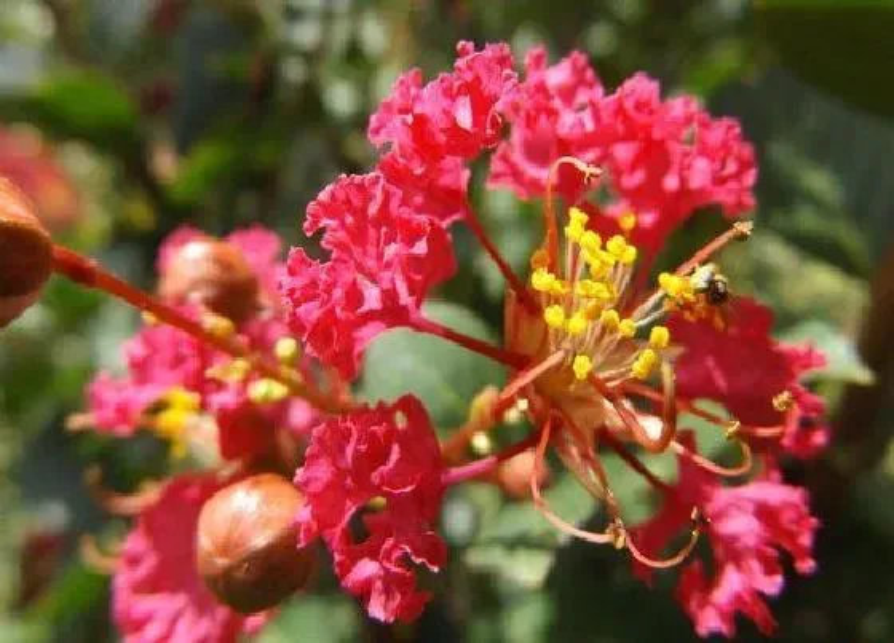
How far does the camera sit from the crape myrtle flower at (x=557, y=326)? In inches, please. 5.4 in
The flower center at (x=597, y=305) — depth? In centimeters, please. 13.8 cm
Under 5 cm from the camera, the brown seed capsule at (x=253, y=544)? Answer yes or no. no
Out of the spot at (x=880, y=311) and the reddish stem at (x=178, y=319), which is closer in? the reddish stem at (x=178, y=319)
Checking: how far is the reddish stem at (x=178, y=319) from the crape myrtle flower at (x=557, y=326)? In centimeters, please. 2.5 cm
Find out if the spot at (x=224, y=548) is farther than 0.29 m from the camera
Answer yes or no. no
